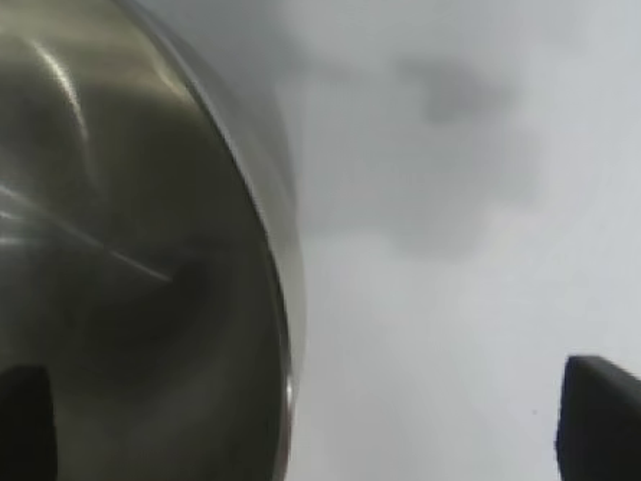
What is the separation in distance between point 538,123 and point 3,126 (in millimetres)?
176

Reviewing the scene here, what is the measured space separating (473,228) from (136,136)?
4.50 inches

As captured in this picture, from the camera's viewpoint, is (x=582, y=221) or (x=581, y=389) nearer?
(x=581, y=389)

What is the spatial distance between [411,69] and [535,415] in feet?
0.357

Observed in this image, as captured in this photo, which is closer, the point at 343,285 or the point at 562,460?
the point at 562,460

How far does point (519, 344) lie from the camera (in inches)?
8.74

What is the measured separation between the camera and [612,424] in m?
0.106

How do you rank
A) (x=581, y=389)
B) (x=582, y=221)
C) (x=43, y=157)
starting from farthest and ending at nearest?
1. (x=43, y=157)
2. (x=582, y=221)
3. (x=581, y=389)

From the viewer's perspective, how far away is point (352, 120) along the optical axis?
22.5cm

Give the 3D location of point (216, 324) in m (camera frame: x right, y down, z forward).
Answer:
(-0.035, 0.028, 0.248)

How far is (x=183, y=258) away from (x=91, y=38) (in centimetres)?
7.7

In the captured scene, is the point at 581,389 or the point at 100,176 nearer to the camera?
the point at 581,389

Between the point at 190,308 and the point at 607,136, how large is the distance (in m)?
0.140

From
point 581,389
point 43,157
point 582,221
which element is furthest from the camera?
point 43,157

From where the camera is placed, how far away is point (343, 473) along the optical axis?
243 millimetres

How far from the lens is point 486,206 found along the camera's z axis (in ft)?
0.717

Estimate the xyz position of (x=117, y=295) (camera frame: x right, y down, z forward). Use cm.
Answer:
(-7.1, 1.9, 25.6)

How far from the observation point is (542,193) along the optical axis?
0.214 meters

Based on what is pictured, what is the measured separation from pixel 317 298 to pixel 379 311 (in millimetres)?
20

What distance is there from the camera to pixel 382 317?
232 mm

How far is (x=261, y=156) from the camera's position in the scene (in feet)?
0.768

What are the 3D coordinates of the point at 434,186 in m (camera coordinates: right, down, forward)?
(0.034, -0.016, 0.222)

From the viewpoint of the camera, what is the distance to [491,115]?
0.215 meters
